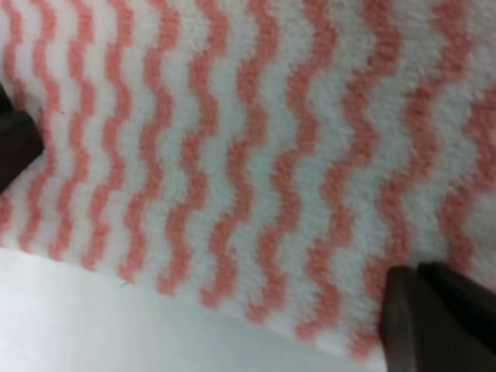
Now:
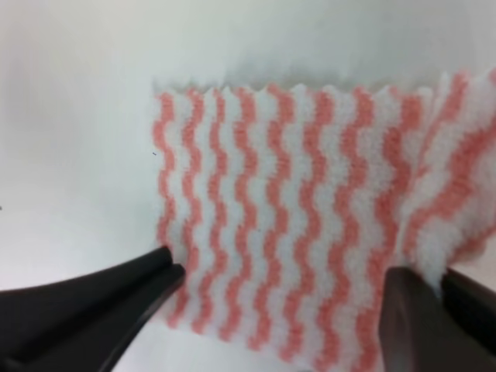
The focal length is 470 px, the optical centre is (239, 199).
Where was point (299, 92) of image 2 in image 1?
out of view
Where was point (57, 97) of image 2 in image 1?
out of view
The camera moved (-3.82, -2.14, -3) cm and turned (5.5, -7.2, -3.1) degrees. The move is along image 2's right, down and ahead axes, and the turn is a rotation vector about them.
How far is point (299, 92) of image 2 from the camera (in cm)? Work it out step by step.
In image 1: out of view, so can't triangulate
Depth ≈ 15.2 cm
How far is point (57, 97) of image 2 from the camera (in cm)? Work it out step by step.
In image 1: out of view, so can't triangulate
Depth ≈ 22.7 cm
